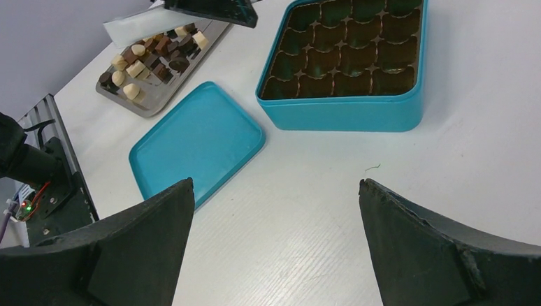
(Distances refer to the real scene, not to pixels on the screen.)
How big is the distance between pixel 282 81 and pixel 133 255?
1.038 ft

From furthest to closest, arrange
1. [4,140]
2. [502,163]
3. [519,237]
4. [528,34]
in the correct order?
[4,140]
[528,34]
[502,163]
[519,237]

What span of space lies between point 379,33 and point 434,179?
0.179 m

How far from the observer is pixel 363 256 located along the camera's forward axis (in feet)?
0.917

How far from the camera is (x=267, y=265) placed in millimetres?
314

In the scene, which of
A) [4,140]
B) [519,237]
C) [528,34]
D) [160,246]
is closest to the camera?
[160,246]

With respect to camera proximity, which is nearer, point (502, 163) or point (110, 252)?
point (110, 252)

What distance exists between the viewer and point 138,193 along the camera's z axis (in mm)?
452

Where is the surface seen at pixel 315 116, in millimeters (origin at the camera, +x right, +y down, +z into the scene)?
(52, -42, 344)

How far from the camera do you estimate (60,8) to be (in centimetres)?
70.2

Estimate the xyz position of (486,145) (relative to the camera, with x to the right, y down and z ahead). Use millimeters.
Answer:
(206, -7, 279)

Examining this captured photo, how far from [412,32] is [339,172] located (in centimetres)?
17.6

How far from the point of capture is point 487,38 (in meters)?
0.334

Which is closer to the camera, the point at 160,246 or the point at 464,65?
the point at 160,246

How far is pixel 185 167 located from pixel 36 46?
57.5cm

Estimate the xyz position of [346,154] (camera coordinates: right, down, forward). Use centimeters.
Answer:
(8.6, 0.1, 33.8)

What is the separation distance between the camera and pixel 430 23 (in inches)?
14.87

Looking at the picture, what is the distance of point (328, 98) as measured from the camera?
315 mm

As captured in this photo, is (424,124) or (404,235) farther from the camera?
(424,124)

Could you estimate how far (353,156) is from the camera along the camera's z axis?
33.4 cm

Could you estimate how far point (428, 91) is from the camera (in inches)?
13.12

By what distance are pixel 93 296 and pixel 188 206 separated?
0.070 metres

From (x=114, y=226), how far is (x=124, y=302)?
0.069ft
